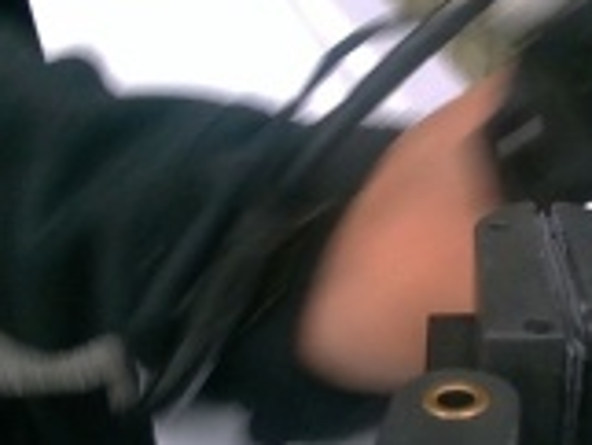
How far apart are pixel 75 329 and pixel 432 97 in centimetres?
19.5

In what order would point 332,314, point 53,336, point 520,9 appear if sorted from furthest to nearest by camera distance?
point 53,336
point 332,314
point 520,9

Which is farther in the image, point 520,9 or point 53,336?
point 53,336

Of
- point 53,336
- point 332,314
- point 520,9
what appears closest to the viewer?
point 520,9

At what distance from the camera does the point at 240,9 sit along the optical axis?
17.34 inches

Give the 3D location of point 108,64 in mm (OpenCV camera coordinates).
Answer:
(-87, -76, 414)

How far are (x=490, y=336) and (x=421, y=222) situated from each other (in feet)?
0.332

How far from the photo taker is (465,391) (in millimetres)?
73

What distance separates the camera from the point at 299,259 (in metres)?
0.209

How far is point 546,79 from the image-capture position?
0.481 feet

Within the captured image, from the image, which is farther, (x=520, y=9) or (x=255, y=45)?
(x=255, y=45)

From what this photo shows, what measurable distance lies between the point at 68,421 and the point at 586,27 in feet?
0.999

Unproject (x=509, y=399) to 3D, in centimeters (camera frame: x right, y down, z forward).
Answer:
(1.9, 1.6, 7.0)

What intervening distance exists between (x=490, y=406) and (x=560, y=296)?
0.022 meters

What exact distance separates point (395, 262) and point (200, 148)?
7.0 cm

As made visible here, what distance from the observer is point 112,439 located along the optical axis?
366 mm

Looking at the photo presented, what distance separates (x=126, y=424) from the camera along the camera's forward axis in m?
0.371

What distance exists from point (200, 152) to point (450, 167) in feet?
0.251

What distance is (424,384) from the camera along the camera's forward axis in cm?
7.4

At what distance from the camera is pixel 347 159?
200mm

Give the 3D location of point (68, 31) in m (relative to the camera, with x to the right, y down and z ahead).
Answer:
(-0.111, -0.097, 0.438)

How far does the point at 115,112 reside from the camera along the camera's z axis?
0.238m
